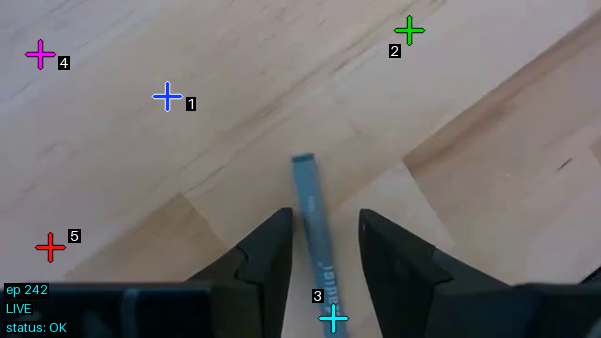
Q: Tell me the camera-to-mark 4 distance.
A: From the lens, mark 4 is about 88mm away.
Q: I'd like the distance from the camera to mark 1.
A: The z-distance from the camera to mark 1 is 94mm.
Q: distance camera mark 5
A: Relative to the camera, mark 5 sits at a depth of 95mm.
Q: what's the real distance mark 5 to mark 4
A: As the crow flies, mark 5 to mark 4 is 59mm.
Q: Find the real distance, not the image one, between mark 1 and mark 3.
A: From mark 1 to mark 3 it is 94mm.
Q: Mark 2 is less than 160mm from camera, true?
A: Yes.
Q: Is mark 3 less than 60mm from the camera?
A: No.
